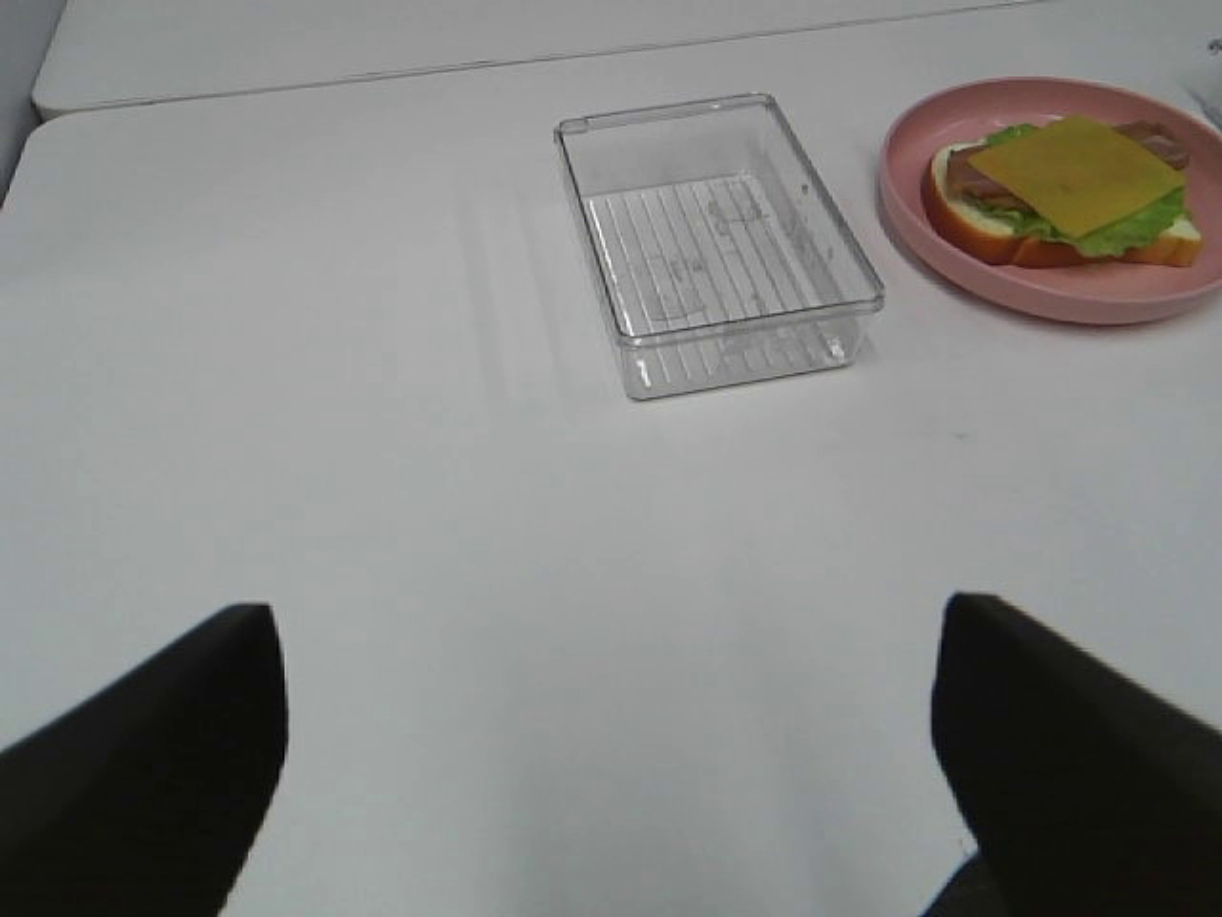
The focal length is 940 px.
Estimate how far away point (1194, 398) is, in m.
0.47
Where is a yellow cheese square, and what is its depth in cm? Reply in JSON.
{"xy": [1083, 176], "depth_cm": 52.8}
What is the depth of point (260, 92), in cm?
67.0
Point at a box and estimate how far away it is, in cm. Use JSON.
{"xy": [732, 272], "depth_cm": 53.9}
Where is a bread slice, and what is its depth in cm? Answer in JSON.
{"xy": [986, 237], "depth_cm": 52.2}
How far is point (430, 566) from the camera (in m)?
0.41
